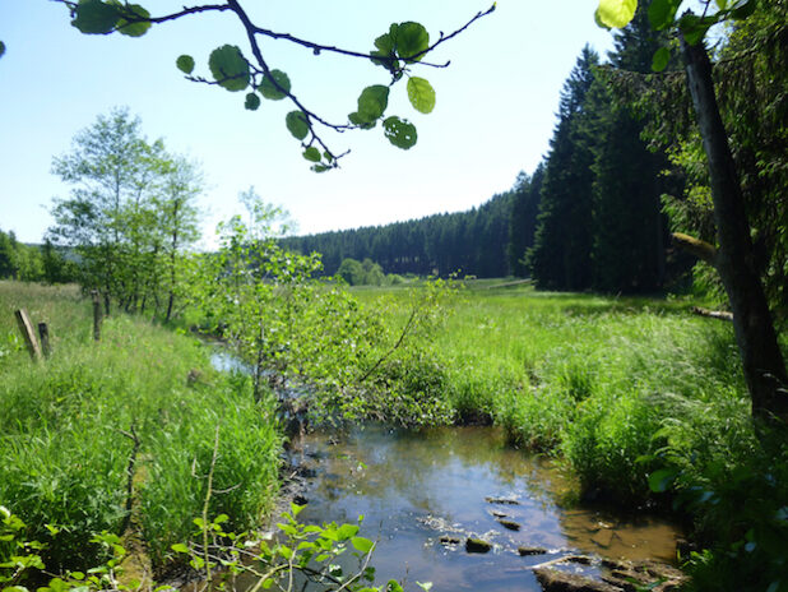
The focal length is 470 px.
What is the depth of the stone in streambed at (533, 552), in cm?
517.2
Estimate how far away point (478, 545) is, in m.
5.34
